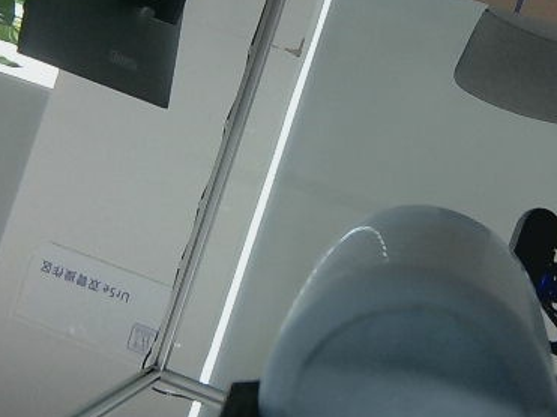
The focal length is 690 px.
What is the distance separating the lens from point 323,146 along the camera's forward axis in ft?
8.16

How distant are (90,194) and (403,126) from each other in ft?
3.91

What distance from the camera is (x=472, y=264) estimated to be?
145 millimetres

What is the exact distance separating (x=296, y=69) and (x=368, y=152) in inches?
15.78

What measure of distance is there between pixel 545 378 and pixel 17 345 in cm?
290.6

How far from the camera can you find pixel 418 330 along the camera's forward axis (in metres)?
0.14

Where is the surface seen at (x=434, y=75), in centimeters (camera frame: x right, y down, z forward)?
(54.5, -46.5, 236.8)

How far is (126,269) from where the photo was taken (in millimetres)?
2673

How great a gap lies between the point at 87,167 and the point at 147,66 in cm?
148.1

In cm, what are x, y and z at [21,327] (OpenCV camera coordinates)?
(-96.2, 44.6, 279.8)

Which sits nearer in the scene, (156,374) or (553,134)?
(156,374)

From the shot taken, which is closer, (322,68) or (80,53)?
(80,53)

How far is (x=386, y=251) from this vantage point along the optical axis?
0.486ft

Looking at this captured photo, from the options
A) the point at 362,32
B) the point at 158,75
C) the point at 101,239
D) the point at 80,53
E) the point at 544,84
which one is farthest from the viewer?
the point at 101,239

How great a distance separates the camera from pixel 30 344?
279.1 cm

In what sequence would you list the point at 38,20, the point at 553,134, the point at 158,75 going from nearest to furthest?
the point at 38,20
the point at 158,75
the point at 553,134

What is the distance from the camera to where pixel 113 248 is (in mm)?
2685

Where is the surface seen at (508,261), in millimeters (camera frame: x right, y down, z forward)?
(55, 13, 163)

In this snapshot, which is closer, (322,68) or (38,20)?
(38,20)

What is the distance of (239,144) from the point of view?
1426 millimetres

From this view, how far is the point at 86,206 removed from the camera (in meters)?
2.71

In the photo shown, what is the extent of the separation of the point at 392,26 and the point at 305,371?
2.39 metres

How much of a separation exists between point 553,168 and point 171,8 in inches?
61.46
